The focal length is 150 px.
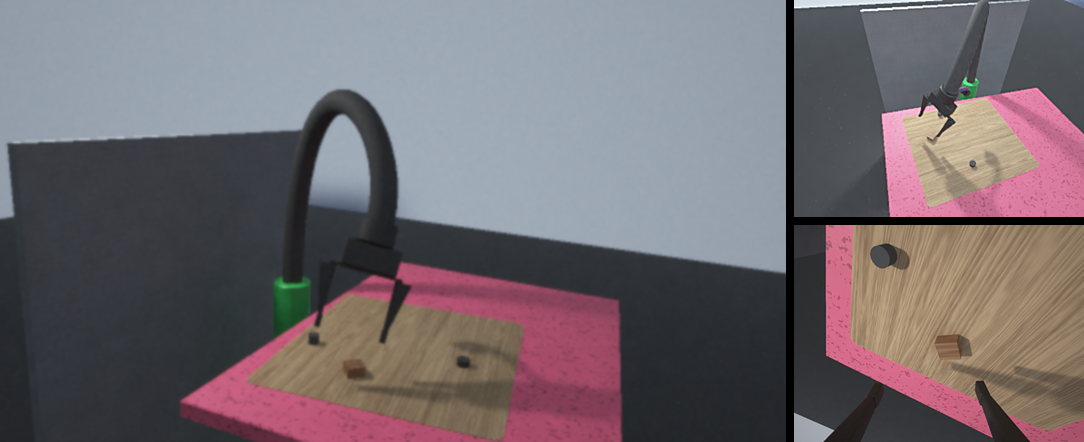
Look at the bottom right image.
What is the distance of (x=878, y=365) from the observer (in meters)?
0.310

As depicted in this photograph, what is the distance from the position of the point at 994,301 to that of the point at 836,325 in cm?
25.8

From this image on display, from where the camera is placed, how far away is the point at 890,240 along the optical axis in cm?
16.5

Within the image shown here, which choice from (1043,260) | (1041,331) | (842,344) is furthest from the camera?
(842,344)

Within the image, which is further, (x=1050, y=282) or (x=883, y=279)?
(x=883, y=279)

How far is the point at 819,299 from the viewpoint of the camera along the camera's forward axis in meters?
1.228

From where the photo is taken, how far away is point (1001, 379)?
0.252m

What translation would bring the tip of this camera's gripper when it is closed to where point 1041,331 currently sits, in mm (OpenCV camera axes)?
(136, -64, 9)

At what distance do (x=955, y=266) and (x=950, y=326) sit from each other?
0.078m

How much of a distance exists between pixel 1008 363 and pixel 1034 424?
0.181 m

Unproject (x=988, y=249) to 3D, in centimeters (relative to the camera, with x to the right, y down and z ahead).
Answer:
(4.8, -8.2, 14.9)

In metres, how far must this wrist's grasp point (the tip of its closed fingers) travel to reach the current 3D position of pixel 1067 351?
0.179

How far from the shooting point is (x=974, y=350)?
22.8 centimetres

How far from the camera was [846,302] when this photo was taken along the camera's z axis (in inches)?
9.11

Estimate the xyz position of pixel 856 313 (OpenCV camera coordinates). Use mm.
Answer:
(-127, -31, 238)

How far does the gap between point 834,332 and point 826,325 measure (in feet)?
0.055

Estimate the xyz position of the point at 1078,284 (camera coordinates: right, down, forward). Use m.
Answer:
(0.136, -0.048, 0.150)

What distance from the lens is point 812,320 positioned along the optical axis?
1.400 m

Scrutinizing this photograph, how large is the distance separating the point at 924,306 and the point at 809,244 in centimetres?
58.4

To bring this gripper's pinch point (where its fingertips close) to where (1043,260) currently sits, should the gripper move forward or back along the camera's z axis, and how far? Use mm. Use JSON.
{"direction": "back", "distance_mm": 33}

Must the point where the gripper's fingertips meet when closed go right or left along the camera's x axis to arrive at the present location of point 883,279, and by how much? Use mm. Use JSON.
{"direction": "left", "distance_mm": 59}

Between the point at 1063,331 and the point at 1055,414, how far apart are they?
18.4 cm

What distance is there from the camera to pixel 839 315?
25.0 cm

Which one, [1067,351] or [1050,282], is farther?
[1067,351]

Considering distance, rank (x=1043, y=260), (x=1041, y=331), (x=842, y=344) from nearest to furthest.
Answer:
(x=1043, y=260), (x=1041, y=331), (x=842, y=344)

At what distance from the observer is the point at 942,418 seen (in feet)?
6.425
